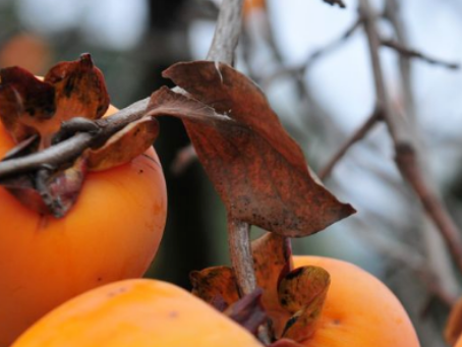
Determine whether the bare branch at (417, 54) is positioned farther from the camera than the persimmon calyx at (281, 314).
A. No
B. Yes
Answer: B
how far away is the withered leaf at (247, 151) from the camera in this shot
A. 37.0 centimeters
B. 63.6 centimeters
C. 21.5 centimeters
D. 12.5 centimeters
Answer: A
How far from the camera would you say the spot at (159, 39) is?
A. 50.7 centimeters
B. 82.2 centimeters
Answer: B
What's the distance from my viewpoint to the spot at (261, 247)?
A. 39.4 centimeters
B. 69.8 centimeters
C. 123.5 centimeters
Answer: A
